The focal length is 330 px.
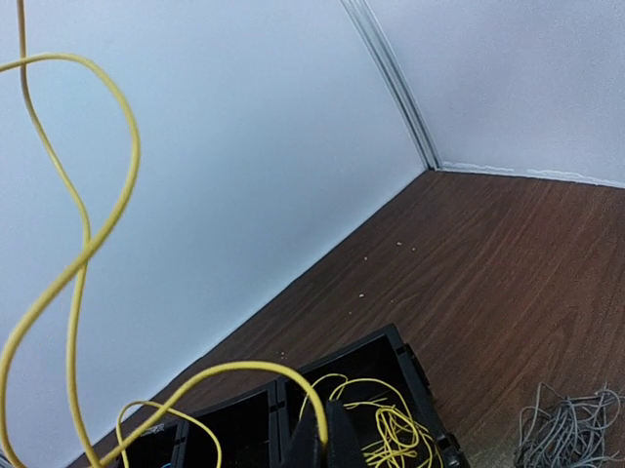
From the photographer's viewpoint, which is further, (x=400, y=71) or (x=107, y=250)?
(x=400, y=71)

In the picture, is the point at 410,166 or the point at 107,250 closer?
the point at 107,250

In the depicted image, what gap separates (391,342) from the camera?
0.845ft

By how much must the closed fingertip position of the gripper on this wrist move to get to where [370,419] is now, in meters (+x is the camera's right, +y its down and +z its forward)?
(0.047, 0.117, 0.191)

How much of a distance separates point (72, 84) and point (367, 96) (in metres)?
0.545

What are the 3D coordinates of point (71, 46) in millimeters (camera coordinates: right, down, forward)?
(-399, -317, 357)

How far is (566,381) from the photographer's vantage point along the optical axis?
209 mm

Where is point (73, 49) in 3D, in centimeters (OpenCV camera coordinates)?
(-39.5, -31.1, 35.9)

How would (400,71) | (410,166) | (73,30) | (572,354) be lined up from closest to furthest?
(572,354)
(73,30)
(400,71)
(410,166)

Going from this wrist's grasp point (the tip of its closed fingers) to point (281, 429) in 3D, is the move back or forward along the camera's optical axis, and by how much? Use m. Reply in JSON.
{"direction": "forward", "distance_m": 0.142}

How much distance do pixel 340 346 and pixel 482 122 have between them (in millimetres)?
469

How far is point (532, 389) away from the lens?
0.224m

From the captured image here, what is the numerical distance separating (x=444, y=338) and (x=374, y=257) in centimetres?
21.3

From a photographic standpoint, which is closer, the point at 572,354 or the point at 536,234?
the point at 572,354

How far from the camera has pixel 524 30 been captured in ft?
1.136

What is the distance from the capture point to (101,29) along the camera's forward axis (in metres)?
0.372

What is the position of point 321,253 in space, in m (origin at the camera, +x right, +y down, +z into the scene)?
(0.002, 0.020, 0.638)

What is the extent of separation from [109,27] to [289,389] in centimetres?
58.4

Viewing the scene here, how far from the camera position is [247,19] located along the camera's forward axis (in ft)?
1.575

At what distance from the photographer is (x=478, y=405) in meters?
0.243

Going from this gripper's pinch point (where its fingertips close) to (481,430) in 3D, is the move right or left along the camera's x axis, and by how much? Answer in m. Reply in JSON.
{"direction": "right", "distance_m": 0.134}

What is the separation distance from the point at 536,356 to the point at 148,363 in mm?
591

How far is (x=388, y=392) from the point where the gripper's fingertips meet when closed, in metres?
0.222

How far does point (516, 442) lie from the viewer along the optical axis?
0.648ft

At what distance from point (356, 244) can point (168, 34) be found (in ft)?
1.613

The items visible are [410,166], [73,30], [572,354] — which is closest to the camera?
[572,354]

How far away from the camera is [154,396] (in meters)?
0.502
